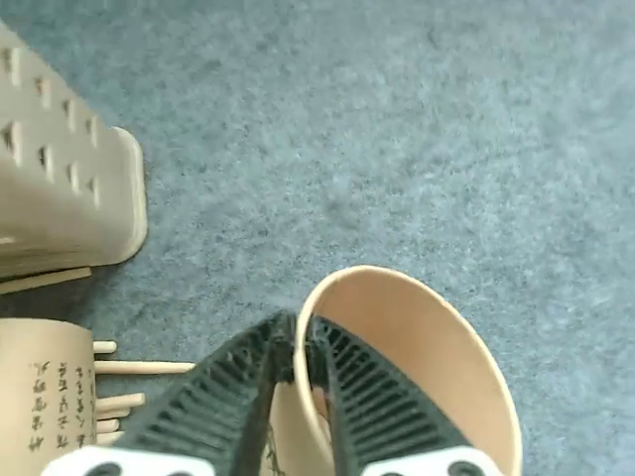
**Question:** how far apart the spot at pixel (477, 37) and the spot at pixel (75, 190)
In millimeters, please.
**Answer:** About 216 mm.

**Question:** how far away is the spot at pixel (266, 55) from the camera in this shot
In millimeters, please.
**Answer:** The camera is 247 mm from the spot at pixel (266, 55).

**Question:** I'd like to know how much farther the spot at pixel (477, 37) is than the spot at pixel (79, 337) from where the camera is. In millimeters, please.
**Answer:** About 79 mm further away.

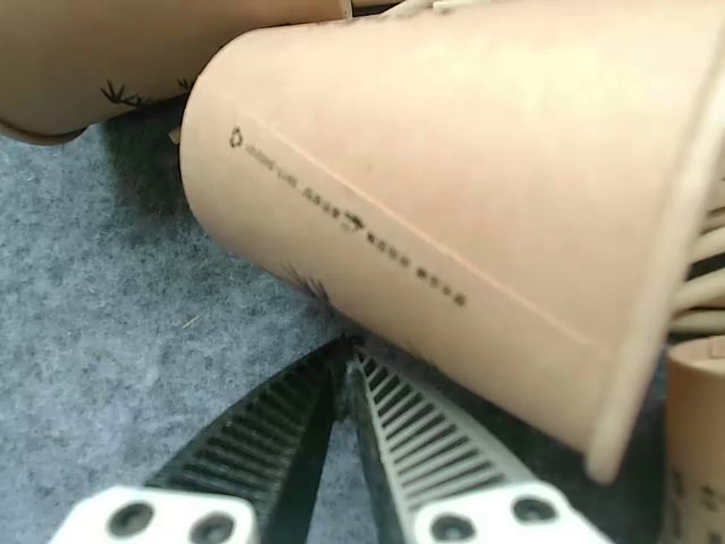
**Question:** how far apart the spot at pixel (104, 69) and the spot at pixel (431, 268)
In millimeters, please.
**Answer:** About 91 mm.

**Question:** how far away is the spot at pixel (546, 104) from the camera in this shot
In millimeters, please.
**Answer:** The camera is 62 mm from the spot at pixel (546, 104).

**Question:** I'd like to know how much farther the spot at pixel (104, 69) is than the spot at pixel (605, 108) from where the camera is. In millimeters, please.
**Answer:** About 56 mm further away.

